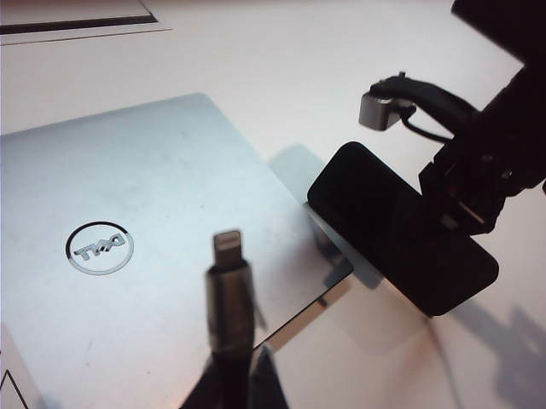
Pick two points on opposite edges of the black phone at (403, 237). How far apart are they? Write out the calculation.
Real size ~ 16.3 cm
Edge pixels: (324, 169), (471, 296)
Size in pixels = sqrt((471 - 324)**2 + (296 - 169)**2) = 194 px
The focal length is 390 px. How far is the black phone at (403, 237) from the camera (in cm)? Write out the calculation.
Distance from the camera = focal length * real size / size in pixels = 390 * 16.3 / 194 = 32.8 cm
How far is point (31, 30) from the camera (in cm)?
38.1
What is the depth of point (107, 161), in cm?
30.0
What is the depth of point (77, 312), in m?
0.23
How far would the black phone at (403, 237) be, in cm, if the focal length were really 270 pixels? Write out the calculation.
Distance from the camera = focal length * real size / size in pixels = 270 * 16.3 / 194 = 22.7 cm
